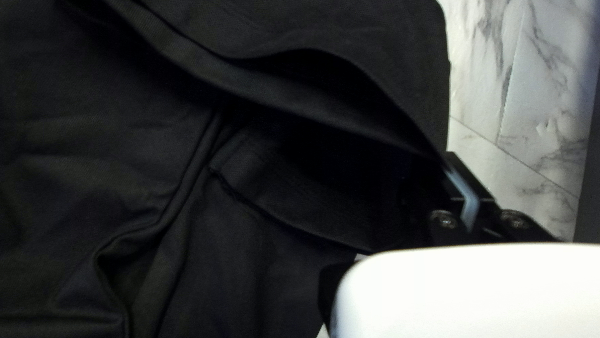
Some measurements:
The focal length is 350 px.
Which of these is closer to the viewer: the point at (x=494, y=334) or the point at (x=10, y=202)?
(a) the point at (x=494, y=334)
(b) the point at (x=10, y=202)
a
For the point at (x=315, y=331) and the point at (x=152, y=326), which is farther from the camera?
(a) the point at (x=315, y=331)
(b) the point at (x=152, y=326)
a
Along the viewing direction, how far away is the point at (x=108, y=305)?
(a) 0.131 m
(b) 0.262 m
a
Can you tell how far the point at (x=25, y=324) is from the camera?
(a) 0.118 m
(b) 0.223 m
a
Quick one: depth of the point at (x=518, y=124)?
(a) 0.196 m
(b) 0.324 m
b
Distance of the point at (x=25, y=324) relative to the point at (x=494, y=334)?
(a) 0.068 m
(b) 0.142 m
b
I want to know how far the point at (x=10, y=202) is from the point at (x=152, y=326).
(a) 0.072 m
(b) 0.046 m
a
